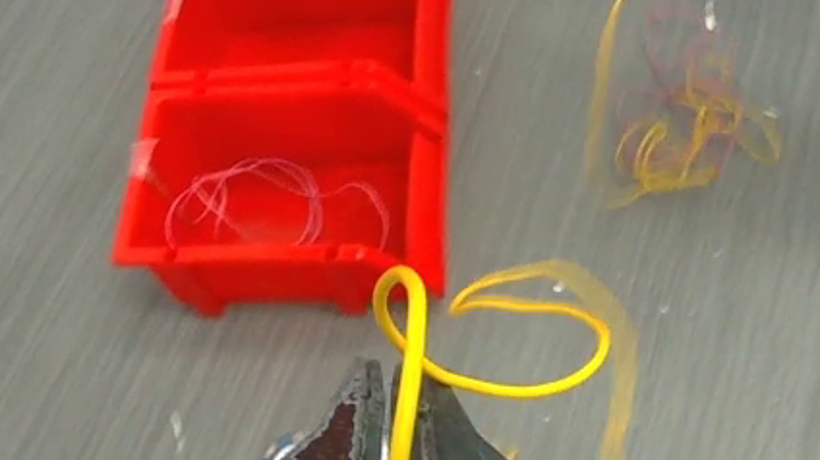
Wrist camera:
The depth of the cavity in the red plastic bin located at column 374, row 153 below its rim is 7.6 centimetres.
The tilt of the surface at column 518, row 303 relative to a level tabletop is 0 degrees.
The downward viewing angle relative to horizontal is 60 degrees.
